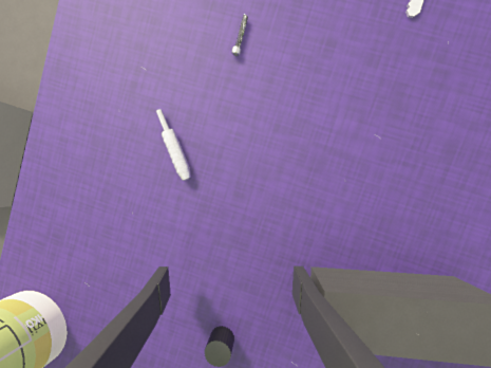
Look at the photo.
Input: How much more forward travel do the fingers need to be level with the plug at <174, 149>?
a) 1.2 cm
b) 3.3 cm
c) 2.0 cm
d) 0.7 cm
Output: b
Input: If you want to line up with the block at <419, 315>, is it a left or a right move?
a) right
b) left
Output: a
Input: Does the end effector have to travel left to line up with the plug at <174, 149>?
a) Yes
b) No
Output: a
Input: Tell me if the spot at pixel <88, 181> is further right than the fingers.
a) Yes
b) No
Output: b
Input: Estimate the sideways and vertical offset of the cap at <220, 346> from the gripper's line of sight.
a) left: 0.8 cm and down: 4.8 cm
b) left: 0.8 cm and up: 4.8 cm
Output: a
Input: How far apart are the fingertips and the bolt at <240, 36>?
a) 24.7 cm
b) 35.3 cm
c) 17.3 cm
Output: c
Input: State the lateral offset of the spot at pixel <423, 30> with respect to the gripper tips.
a) left: 13.0 cm
b) right: 13.0 cm
Output: b
Input: Please report the distance between the lens and the block at <419, 315>.
a) 13.5 cm
b) 8.4 cm
Output: a
